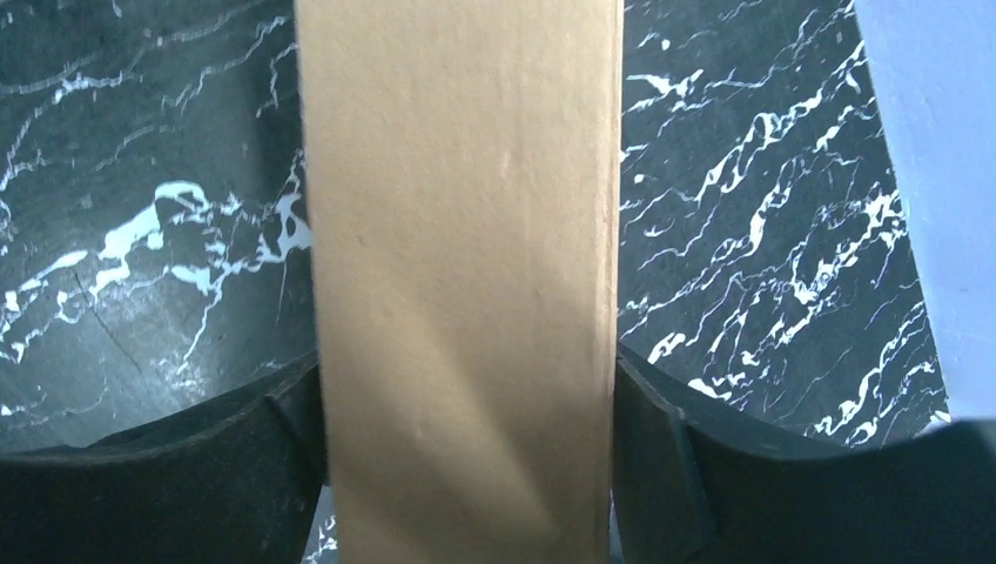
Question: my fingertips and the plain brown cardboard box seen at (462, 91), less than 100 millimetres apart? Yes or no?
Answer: Yes

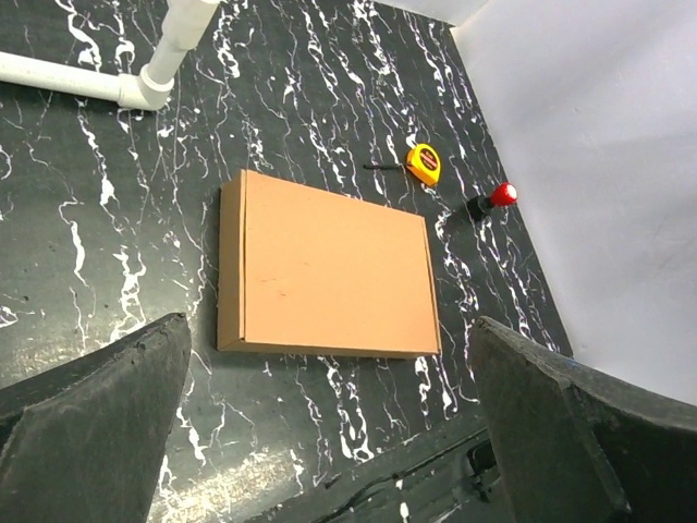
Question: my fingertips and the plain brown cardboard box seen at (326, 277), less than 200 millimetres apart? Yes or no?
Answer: No

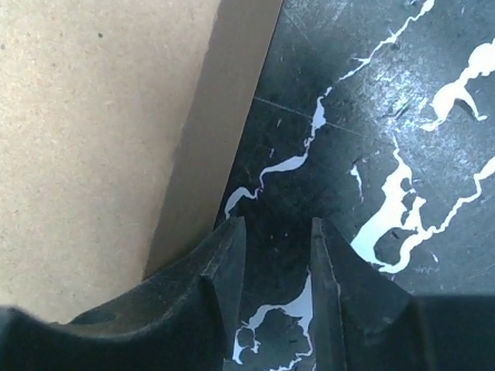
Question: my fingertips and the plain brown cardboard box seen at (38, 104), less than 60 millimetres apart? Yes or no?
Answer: No

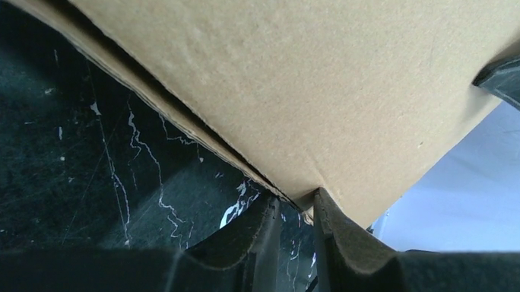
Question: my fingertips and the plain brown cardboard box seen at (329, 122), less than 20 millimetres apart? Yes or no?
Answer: No

